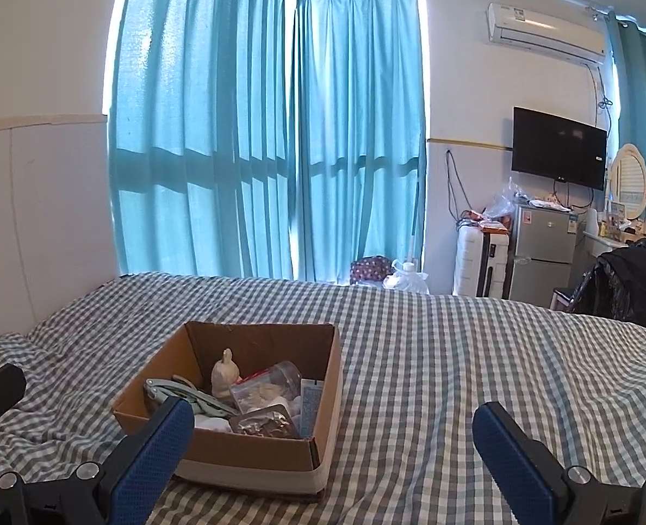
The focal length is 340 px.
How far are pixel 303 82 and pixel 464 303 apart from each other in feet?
6.999

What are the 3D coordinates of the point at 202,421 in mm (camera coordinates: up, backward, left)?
(-169, -320, 135)

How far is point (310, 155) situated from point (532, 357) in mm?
2136

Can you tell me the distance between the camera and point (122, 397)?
11.44 inches

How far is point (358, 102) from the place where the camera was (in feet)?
7.200

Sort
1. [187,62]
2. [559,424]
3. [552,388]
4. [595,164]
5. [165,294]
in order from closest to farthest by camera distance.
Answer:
[559,424]
[552,388]
[165,294]
[187,62]
[595,164]

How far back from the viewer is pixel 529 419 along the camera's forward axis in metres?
0.324

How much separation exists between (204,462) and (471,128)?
226.0cm

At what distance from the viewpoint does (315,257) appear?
252.5 centimetres

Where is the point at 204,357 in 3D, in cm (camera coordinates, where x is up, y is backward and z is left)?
(-13.2, -44.7, 17.1)

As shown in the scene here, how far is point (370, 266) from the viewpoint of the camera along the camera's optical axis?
7.664 feet

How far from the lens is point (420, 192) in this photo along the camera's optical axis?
2.216m

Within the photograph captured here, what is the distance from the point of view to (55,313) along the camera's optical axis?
2.027 ft

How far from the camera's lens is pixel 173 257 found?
4.087ft

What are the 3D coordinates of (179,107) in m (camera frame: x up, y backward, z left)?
(0.629, -1.152, 0.568)

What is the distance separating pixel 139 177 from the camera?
103.3cm

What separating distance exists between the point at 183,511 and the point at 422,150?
2.303 meters

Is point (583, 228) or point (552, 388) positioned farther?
point (583, 228)

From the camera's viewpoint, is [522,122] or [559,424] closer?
[559,424]

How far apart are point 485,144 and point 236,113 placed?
1524 mm

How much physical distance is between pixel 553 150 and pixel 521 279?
35.96 inches

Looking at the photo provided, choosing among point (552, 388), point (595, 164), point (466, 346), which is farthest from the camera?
point (595, 164)

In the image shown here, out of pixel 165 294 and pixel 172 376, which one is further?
pixel 165 294
